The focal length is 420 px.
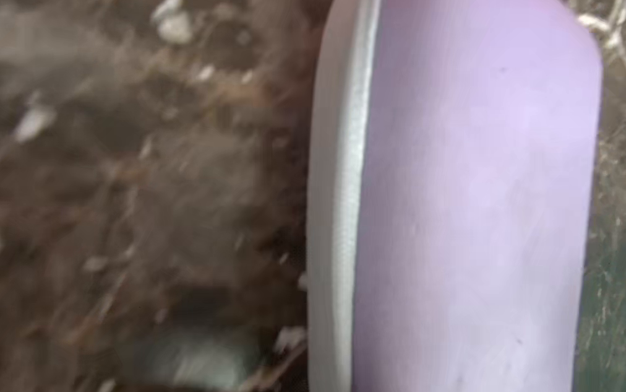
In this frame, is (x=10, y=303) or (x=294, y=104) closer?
(x=10, y=303)

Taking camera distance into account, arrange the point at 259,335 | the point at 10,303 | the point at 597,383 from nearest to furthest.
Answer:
the point at 10,303
the point at 259,335
the point at 597,383

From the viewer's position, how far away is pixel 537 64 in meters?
0.094

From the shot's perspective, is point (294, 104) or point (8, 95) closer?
point (8, 95)

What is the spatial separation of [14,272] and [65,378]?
1.9 cm

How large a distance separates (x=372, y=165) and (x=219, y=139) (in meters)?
0.034

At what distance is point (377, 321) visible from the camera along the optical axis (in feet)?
0.255

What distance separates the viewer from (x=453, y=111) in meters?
0.082

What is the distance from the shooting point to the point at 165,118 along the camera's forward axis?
0.089 m

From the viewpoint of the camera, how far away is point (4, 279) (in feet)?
0.250

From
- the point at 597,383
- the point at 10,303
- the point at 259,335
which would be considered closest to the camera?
the point at 10,303

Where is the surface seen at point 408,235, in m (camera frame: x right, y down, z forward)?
(0.019, 0.007, 0.079)

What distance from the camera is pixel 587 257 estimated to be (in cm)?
18.0

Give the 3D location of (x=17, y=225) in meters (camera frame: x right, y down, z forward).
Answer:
(-0.047, 0.005, 0.077)

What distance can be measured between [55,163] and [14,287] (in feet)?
0.067

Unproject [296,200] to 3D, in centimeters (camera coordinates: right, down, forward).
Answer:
(-0.3, 0.1, 10.3)

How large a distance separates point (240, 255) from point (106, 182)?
0.028 m

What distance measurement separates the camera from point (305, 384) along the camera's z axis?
0.103 m

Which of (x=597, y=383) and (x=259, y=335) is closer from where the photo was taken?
(x=259, y=335)

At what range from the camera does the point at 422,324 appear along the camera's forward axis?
7.9cm

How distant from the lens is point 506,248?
0.089m

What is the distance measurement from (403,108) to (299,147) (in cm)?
3.1
